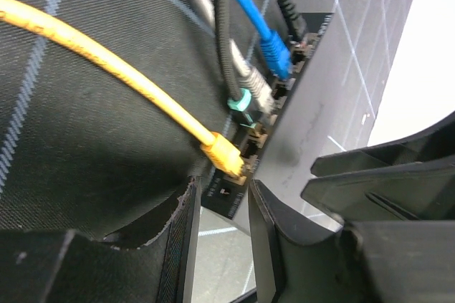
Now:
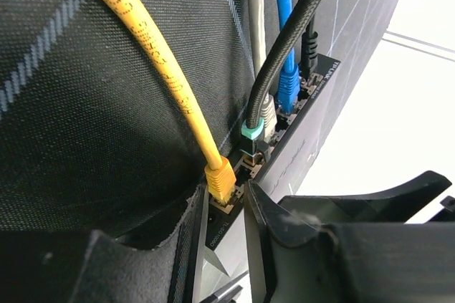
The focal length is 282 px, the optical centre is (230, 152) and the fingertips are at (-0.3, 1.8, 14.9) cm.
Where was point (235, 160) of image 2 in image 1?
[242, 136]
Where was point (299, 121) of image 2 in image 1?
[298, 83]
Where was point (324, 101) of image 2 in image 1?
[331, 58]
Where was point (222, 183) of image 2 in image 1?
[223, 156]
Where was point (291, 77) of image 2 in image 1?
[271, 43]
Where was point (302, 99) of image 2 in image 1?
[298, 61]
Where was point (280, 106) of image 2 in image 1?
[276, 75]
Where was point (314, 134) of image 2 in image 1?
[337, 96]
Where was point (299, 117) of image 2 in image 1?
[298, 79]
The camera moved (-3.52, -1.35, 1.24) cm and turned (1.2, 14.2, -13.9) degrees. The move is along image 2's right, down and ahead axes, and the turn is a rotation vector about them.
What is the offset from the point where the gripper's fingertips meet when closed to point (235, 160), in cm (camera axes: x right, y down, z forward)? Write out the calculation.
Match in image 1: (242, 136)
Lens distortion: small
Corrected for the turn = (242, 136) rotated by (-1.2, -14.2, 13.9) degrees = (175, 136)
Shift in x = 175 − 235 = -60 px
Pixels from centre = 175 − 230 = -55 px
Depth = (focal length × move right − pixels from centre × move ahead) / shift = (282 × (-3.52) − (-55) × 1.24) / (-60) = (-992.64 − (-68.2)) / (-60) = -924.44 / (-60) = 15.4 cm
Right of the camera = (x − centre x) × depth / focal length = (235 − 230) × 15.4 / 282 = 0.3 cm
Down from the camera = (y − centre y) × depth / focal length = (160 − 152) × 15.4 / 282 = 0.4 cm
Offset = (right, down, depth) − fingertips = (0.3, 0.4, 15.4) − (-0.3, 1.8, 14.9) = (0.6, -1.4, 0.5) cm
Between the fingers? maybe
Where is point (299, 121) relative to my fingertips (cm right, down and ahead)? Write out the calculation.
Match in image 1: (298, 83)
Lens distortion: small
Corrected for the turn = (298, 83) rotated by (-1.2, -14.2, 13.9) degrees = (241, 101)
Shift in x = 241 − 299 = -58 px
Pixels from centre = 241 − 230 = 11 px
Depth = (focal length × move right − pixels from centre × move ahead) / shift = (282 × (-3.52) − 11 × 1.24) / (-58) = (-992.64 − 13.64) / (-58) = -1006.28 / (-58) = 17.3 cm
Right of the camera = (x − centre x) × depth / focal length = (299 − 230) × 17.3 / 282 = 4.2 cm
Down from the camera = (y − centre y) × depth / focal length = (121 − 152) × 17.3 / 282 = -1.9 cm
Offset = (right, down, depth) − fingertips = (4.2, -1.9, 17.3) − (-0.3, 1.8, 14.9) = (4.5, -3.7, 2.4) cm
Between the fingers? no
